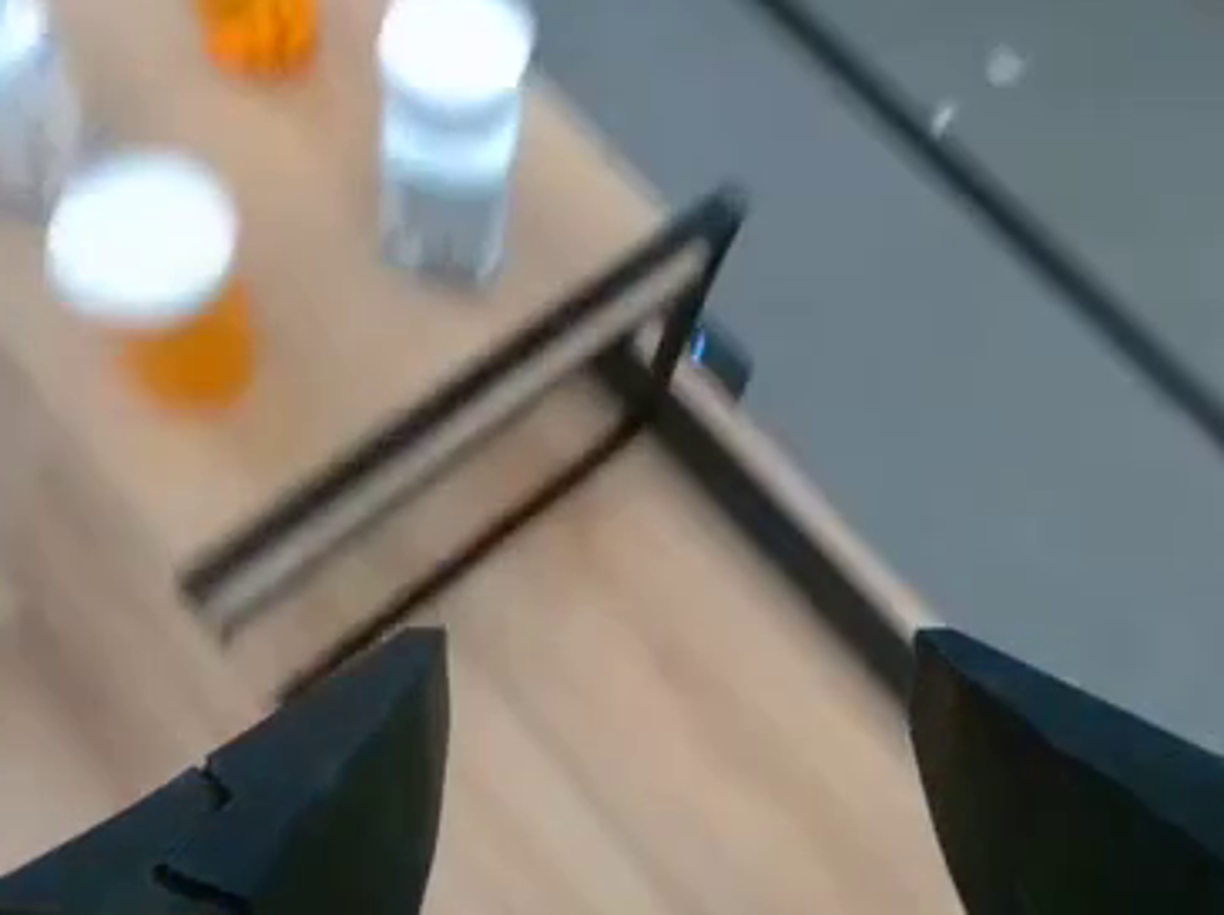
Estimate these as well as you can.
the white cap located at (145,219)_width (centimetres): 4.5
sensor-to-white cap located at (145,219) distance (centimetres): 27.1
